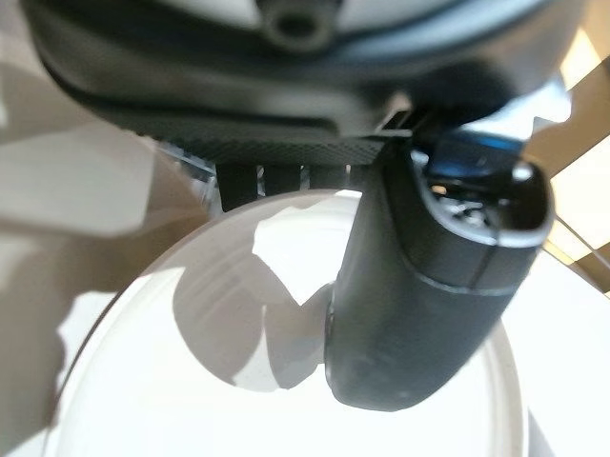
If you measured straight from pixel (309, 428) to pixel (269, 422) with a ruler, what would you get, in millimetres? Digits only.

17

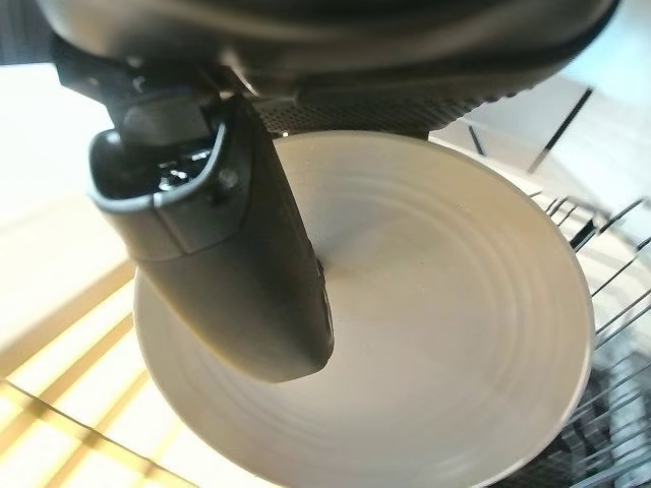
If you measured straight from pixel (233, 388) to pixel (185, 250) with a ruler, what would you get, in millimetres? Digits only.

127

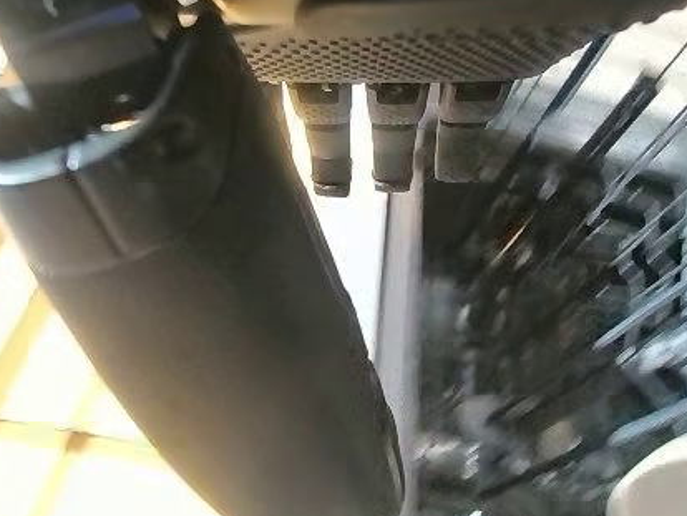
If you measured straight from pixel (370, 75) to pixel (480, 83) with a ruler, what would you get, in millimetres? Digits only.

46

